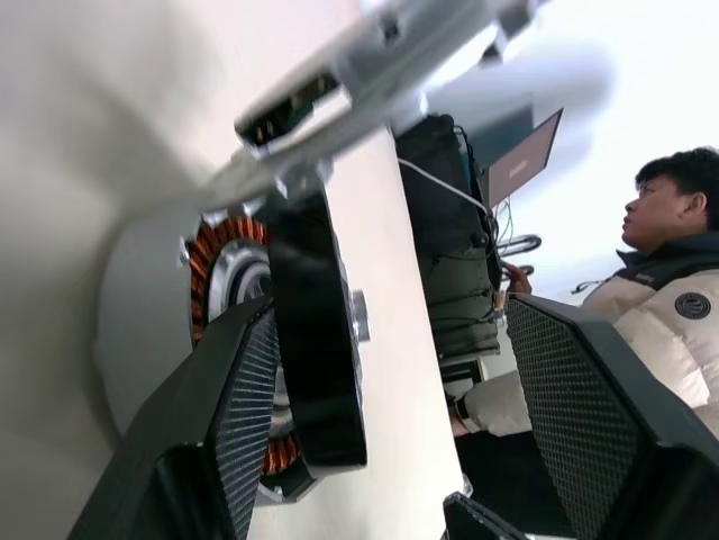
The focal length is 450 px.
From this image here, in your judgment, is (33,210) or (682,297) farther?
(682,297)

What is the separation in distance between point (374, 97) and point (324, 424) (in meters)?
0.066

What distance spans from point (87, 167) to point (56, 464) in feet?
0.212

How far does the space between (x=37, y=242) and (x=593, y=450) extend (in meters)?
0.109

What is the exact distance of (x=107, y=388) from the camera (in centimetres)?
9.2

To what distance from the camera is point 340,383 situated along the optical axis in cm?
9.0

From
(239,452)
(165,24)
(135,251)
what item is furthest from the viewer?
(165,24)

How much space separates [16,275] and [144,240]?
24 millimetres

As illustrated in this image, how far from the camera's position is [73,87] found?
0.103 meters

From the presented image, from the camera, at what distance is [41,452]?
0.079m

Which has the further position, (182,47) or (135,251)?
(182,47)

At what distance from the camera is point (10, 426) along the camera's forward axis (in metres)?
0.076

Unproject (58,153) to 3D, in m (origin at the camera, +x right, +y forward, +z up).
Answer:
(-0.066, 0.095, 0.026)

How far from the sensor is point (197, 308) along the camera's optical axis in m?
0.095

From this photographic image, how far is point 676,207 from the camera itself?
0.931 m

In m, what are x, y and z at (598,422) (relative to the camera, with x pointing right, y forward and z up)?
(0.038, 0.068, -0.023)

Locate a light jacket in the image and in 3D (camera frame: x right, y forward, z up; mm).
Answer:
[674, 305], at (592, 802, -60)

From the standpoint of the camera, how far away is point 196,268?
3.79 inches
